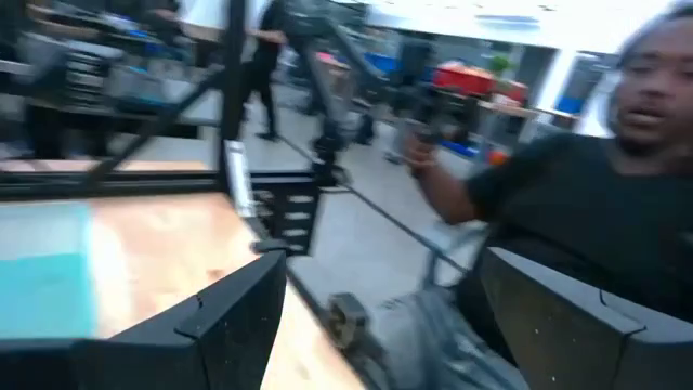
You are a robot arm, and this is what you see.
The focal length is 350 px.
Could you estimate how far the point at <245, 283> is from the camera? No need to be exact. Roughly 3 inches from the viewpoint.
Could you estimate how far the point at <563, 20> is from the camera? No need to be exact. Roughly 100 inches from the viewpoint.
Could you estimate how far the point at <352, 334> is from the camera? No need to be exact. Roughly 14 inches from the viewpoint.
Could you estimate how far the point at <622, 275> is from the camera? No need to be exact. Roughly 18 inches from the viewpoint.
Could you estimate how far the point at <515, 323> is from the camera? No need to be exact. Roughly 3 inches from the viewpoint.
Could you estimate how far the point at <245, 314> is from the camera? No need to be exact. Roughly 3 inches from the viewpoint.
